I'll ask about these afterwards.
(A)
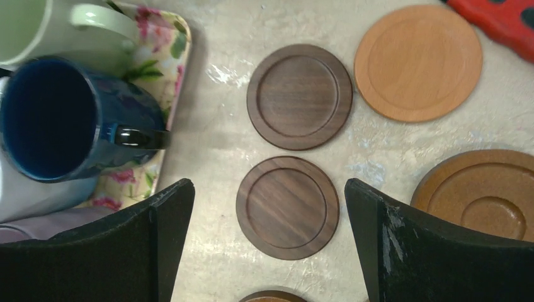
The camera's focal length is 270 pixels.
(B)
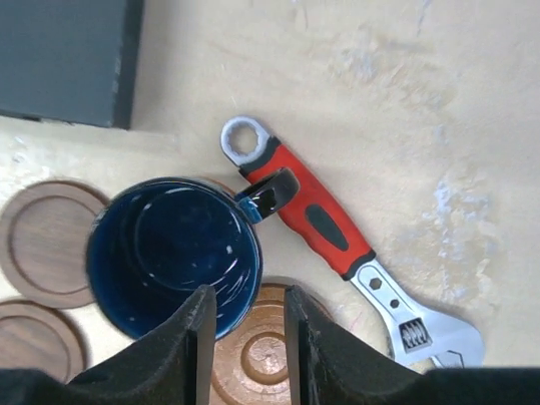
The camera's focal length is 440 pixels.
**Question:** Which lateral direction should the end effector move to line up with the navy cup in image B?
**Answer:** left

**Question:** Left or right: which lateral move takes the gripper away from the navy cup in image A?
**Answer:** right

